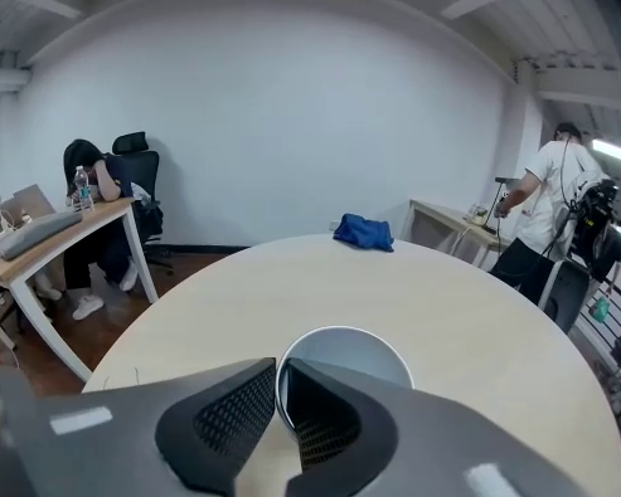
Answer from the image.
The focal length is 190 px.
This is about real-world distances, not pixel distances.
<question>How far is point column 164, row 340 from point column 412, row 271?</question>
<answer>46.8cm</answer>
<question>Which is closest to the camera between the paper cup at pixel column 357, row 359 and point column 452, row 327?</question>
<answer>The paper cup at pixel column 357, row 359</answer>
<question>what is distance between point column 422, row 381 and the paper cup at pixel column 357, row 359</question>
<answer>12.6cm</answer>
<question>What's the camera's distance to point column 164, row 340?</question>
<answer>16.2cm</answer>
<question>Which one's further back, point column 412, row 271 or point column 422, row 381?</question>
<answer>Point column 412, row 271</answer>
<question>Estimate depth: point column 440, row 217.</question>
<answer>143.0cm</answer>
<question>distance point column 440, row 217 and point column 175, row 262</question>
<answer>232.9cm</answer>
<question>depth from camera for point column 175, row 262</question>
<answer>148.6cm</answer>
